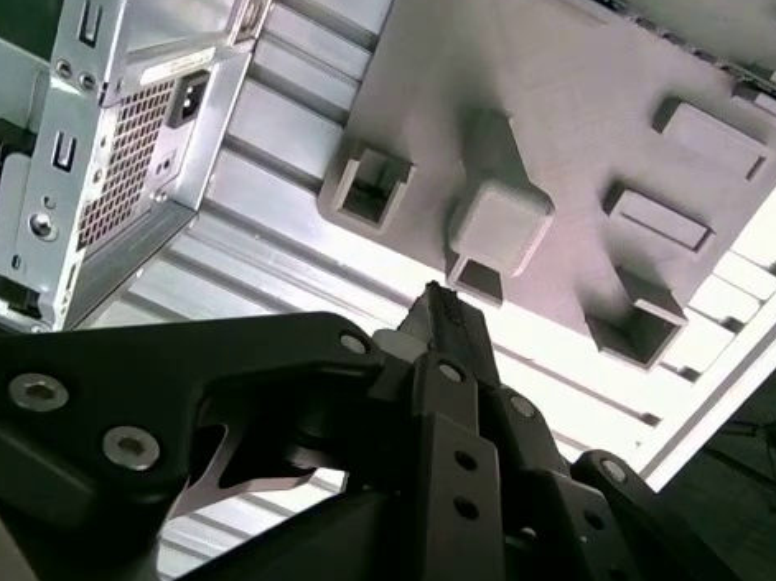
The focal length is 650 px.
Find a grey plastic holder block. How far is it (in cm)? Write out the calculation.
Position in the image: (654, 323)
Edges: (615, 355), (658, 286)
Size in pixels = √((658 - 615)² + (355 - 286)²) = 81 px
True size ≈ 4.4 cm
Distance from the camera = focal length × true size / size in pixels = 650 × 4.4 / 81 = 35.3 cm
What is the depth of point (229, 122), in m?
0.347
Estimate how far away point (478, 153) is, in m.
0.301
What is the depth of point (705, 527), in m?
1.533
